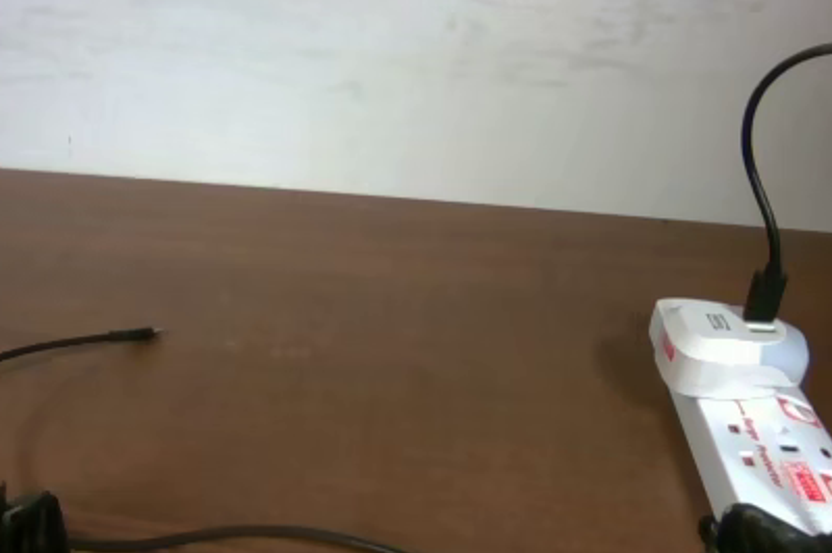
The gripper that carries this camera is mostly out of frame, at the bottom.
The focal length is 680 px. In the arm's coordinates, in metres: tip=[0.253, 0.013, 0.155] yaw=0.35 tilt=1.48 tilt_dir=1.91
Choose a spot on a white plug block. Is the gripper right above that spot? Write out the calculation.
White plug block: at (731, 337)
Where the gripper would land: below the picture
Offset right in the picture: about 0.174 m
Offset up in the picture: about 0.219 m
Picture right, in the arm's axes = (cos(yaw), sin(yaw)) = (cos(0.35), sin(0.35)) = (0.939, 0.343)
Picture up, in the arm's axes = (-sin(yaw), cos(yaw)) = (-0.343, 0.939)
Move = offset right * picture right + offset up * picture up = 0.174 * (0.939, 0.343) + 0.219 * (-0.343, 0.939) = (0.088, 0.265) m
Target = tip + move = (0.253, 0.013) + (0.088, 0.265) = (0.341, 0.278) m
Length of the move = sqrt(0.088^2 + 0.265^2) = 0.279 m
Lined up (within 0.02 m)? 0.279 >= 0.02, so no
